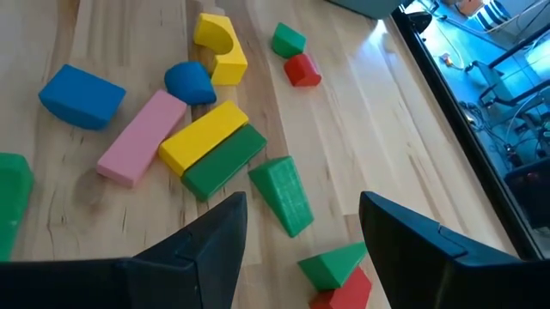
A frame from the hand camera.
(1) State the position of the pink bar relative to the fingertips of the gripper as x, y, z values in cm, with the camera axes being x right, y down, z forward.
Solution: (-10.5, -3.0, 8.0)
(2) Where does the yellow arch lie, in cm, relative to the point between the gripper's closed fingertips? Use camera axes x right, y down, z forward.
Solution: (-6.9, -12.3, 16.1)
